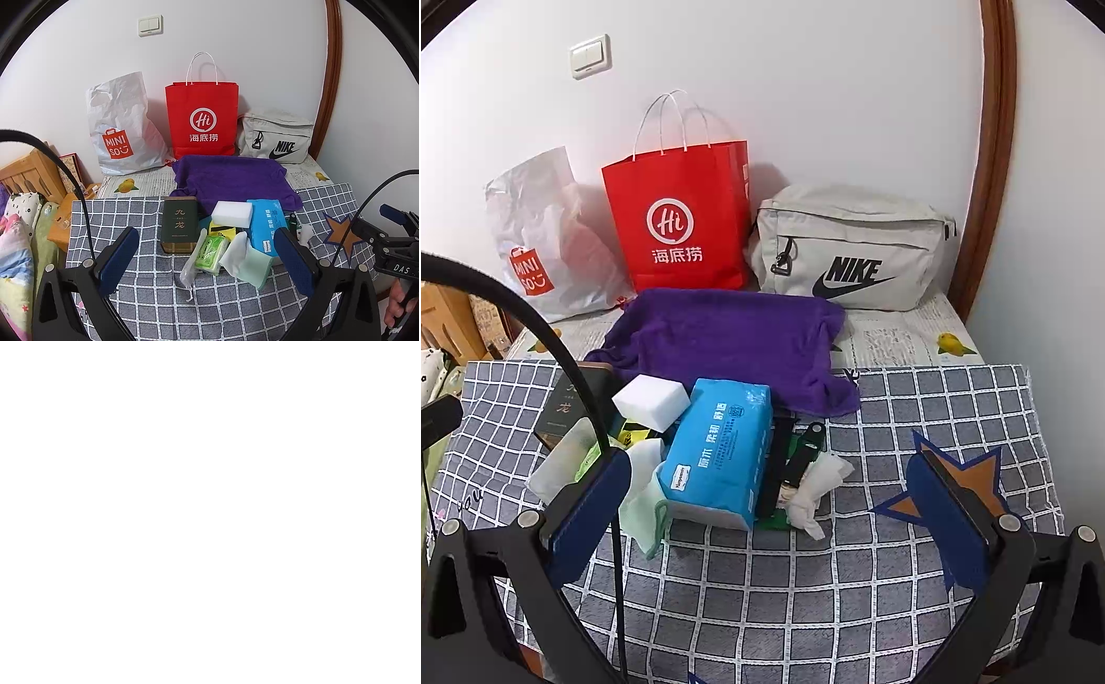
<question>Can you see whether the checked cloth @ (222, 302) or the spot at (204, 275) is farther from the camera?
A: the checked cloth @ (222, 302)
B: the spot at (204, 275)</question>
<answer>B</answer>
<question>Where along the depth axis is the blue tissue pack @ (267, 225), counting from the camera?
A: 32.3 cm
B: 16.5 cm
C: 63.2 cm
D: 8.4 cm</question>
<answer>A</answer>
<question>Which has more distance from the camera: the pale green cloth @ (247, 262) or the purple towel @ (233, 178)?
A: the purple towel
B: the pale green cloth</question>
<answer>A</answer>
